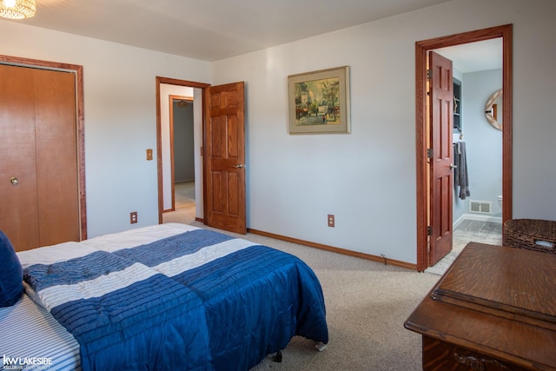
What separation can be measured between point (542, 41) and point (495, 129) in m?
3.03

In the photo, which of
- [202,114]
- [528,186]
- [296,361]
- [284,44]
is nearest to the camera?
[296,361]

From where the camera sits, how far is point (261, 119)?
4570mm

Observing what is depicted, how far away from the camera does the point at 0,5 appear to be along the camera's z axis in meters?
2.26

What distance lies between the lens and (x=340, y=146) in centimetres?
381

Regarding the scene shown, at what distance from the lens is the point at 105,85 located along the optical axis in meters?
4.00

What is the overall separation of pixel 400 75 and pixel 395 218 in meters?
1.34

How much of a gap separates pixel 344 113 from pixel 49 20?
9.57 feet

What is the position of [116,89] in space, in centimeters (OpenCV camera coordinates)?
(-183, -109, 409)

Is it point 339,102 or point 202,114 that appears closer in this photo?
point 339,102

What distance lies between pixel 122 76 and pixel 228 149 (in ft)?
4.98

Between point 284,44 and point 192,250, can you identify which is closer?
point 192,250

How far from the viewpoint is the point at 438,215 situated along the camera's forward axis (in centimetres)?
350

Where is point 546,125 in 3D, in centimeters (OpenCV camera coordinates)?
(196, -44, 263)

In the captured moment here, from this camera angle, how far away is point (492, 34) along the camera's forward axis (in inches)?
111

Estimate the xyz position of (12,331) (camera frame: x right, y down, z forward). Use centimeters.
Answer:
(-90, 49, 122)

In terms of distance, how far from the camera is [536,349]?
2.12 ft

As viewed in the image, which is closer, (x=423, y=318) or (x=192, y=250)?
(x=423, y=318)

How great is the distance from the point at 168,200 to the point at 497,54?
17.8ft

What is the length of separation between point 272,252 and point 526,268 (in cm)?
127

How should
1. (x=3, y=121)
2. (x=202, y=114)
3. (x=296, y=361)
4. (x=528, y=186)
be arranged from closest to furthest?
1. (x=296, y=361)
2. (x=528, y=186)
3. (x=3, y=121)
4. (x=202, y=114)

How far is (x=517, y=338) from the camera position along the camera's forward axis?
26.8 inches

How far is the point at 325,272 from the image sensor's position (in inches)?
132
